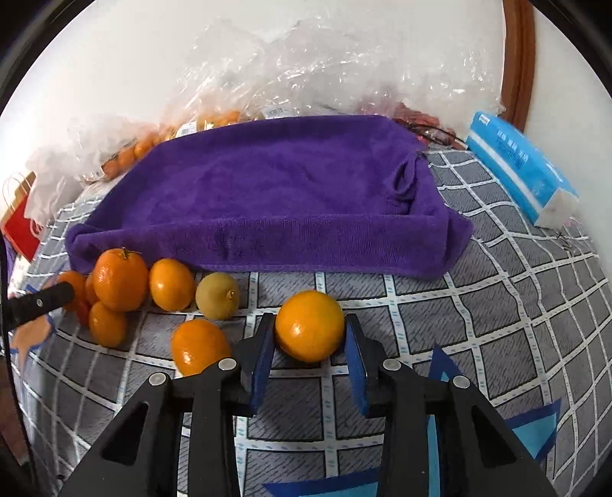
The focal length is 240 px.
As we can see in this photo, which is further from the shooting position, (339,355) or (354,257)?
(354,257)

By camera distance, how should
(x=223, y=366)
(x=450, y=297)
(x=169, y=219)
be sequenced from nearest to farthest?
(x=223, y=366) → (x=450, y=297) → (x=169, y=219)

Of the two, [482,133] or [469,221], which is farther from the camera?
[482,133]

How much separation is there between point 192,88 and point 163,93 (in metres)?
0.121

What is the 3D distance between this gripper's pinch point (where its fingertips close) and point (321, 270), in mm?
34

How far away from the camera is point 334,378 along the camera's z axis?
105mm

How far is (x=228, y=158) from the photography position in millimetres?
260

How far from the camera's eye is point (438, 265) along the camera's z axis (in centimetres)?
12.9

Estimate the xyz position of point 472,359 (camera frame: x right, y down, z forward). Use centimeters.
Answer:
(8.7, 5.3, 9.7)

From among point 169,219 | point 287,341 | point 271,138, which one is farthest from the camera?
point 271,138

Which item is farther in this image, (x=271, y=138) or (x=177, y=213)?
(x=271, y=138)

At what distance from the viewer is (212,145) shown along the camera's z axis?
0.271m

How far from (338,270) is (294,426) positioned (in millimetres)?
91

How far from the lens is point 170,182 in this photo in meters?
0.241

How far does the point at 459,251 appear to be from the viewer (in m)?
0.138

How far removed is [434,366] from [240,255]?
5.04 inches

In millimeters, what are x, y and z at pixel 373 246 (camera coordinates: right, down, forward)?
(36, -8, 130)

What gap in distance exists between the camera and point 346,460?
0.076 metres

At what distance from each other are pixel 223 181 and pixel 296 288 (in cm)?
15.3

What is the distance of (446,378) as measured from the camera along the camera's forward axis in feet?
0.311

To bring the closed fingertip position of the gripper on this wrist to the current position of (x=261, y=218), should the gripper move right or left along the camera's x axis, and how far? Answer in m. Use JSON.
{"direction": "left", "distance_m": 0.029}

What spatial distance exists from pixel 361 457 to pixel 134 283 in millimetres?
154

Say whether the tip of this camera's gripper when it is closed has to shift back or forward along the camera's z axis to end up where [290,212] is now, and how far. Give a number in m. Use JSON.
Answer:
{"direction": "forward", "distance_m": 0.052}

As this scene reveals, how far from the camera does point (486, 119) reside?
18.5 cm

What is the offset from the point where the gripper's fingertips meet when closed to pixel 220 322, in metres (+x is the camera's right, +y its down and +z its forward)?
(-0.054, 0.001, 0.001)

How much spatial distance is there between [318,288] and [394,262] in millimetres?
48

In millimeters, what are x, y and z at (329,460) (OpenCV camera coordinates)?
(9, 90, 77)
